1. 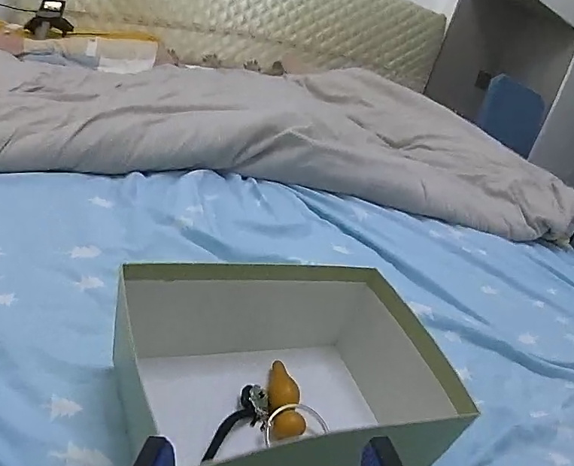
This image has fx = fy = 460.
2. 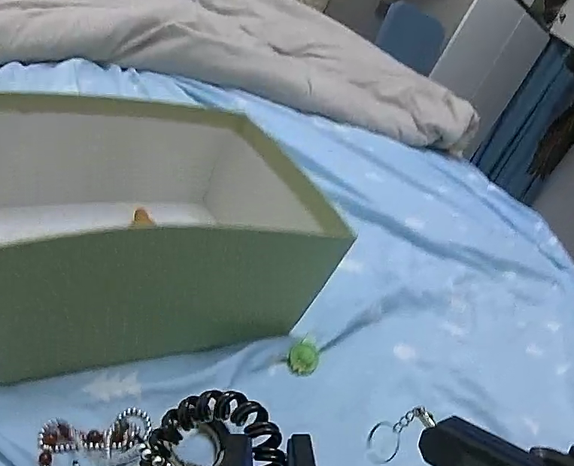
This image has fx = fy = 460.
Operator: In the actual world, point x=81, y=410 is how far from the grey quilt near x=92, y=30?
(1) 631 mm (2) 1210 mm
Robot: 1
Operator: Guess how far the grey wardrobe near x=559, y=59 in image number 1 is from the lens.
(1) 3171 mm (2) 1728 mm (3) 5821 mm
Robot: 2
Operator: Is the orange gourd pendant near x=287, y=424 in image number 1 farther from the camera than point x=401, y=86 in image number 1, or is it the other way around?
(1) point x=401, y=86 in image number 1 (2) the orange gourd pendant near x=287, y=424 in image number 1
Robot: 1
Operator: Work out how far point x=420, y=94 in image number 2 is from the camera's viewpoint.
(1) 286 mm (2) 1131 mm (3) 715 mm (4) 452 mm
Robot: 2
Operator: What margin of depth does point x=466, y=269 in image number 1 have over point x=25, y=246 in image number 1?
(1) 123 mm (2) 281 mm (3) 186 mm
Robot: 2
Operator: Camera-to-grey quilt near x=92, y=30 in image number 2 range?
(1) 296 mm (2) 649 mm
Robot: 2
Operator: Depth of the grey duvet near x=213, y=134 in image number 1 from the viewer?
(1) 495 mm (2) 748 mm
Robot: 2
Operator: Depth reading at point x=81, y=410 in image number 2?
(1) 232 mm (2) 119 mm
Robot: 1
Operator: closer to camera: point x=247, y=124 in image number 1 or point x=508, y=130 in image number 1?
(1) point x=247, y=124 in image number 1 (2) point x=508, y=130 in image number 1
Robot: 1
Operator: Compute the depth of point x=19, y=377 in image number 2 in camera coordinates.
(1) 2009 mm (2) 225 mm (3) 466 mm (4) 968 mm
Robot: 2
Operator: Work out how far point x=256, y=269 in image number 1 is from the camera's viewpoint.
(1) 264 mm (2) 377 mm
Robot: 2
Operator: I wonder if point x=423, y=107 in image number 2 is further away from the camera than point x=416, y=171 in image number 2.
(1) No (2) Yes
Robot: 2
